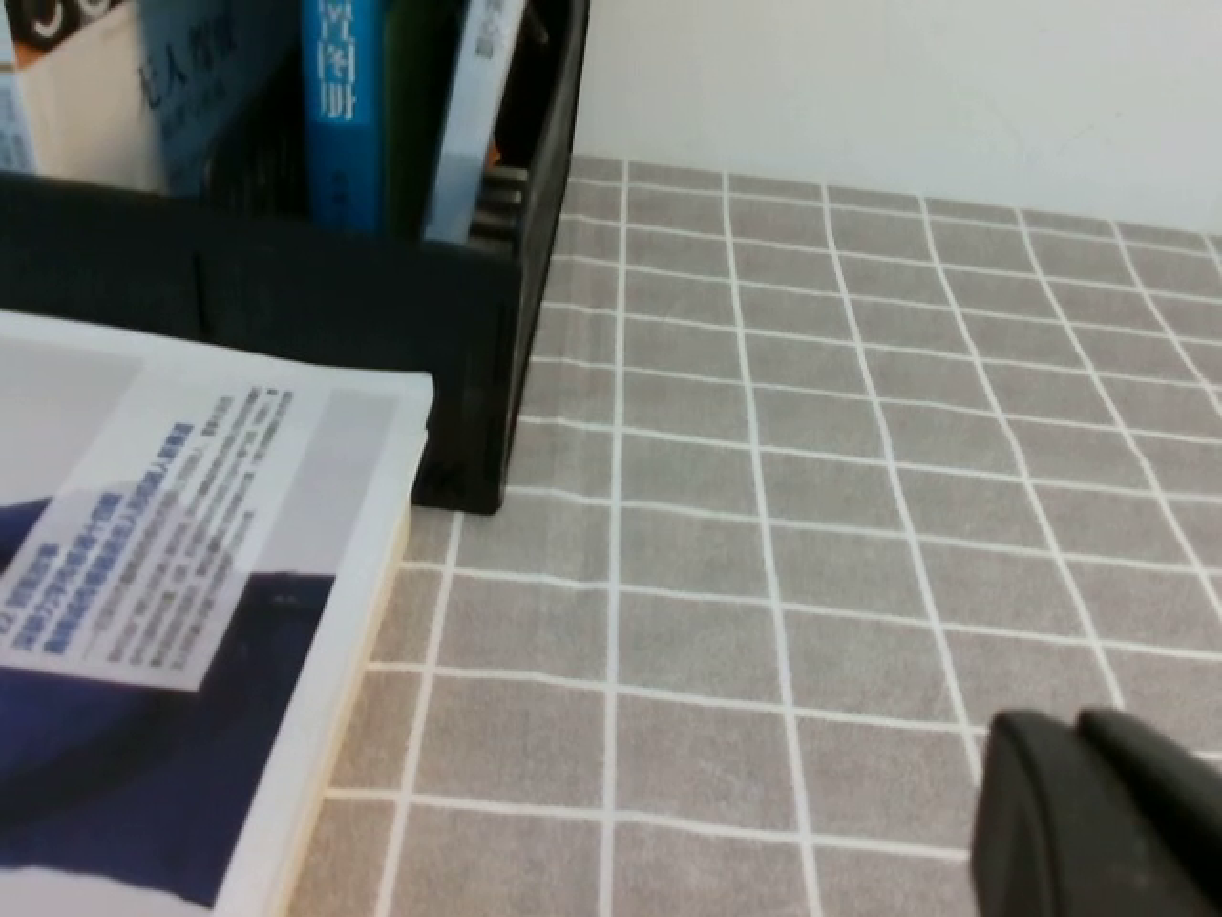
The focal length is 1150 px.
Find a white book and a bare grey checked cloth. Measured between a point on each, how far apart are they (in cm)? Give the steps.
White book: pixel (464, 180), depth ~ 36.0 cm
Bare grey checked cloth: pixel (867, 469), depth ~ 40.9 cm
Difference in the image plane ~ 16.2 cm
Depth difference = 40.9 - 36.0 = 4.9 cm
Distance = sqrt(difference in the image plane**2 + depth difference**2) = sqrt(16.2**2 + 4.9**2) = 16.9 cm
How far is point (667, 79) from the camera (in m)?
0.557
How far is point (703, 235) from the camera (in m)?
0.528
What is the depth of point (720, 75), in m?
0.555
